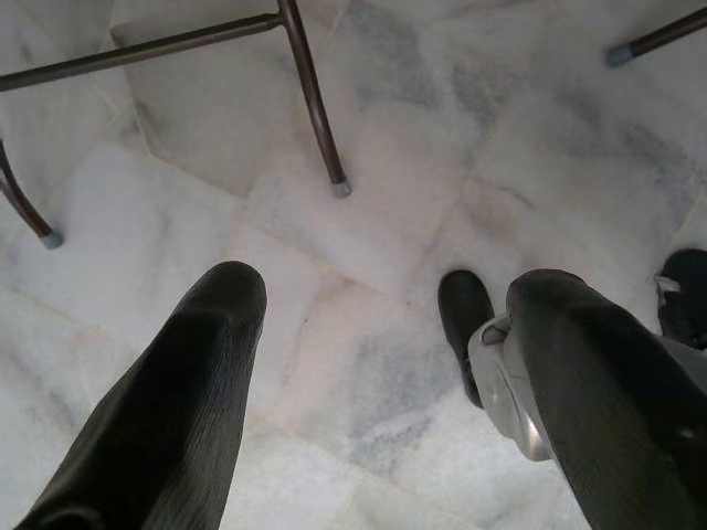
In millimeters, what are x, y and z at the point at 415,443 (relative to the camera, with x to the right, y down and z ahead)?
(84, 255, 641)

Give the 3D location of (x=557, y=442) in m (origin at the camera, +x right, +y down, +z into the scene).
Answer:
(0.037, 0.033, 0.084)

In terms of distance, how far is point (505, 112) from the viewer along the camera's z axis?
630 mm

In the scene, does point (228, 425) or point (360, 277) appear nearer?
point (228, 425)

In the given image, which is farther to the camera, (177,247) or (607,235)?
(177,247)

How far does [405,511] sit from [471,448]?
0.435ft

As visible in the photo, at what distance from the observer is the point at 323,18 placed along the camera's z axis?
0.649 m

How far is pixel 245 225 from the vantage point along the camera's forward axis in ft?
2.200

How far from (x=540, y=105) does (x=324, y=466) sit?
60.1cm

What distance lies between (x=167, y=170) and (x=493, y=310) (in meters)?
0.524

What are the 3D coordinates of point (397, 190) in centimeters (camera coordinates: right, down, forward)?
(5.7, -10.6, 64.6)

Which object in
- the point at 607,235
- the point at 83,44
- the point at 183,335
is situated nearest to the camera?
the point at 183,335

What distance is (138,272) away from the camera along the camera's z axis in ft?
2.263

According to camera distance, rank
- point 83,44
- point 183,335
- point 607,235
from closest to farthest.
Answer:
point 183,335, point 607,235, point 83,44

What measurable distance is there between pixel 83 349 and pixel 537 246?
700mm

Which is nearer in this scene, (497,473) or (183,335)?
(183,335)

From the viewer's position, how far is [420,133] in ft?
2.109

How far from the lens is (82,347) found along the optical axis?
70.1 cm

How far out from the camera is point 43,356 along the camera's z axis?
710 millimetres

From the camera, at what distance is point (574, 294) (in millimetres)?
86

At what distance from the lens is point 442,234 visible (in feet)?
2.084

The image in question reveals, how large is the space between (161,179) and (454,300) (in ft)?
1.547

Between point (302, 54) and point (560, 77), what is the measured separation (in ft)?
1.185
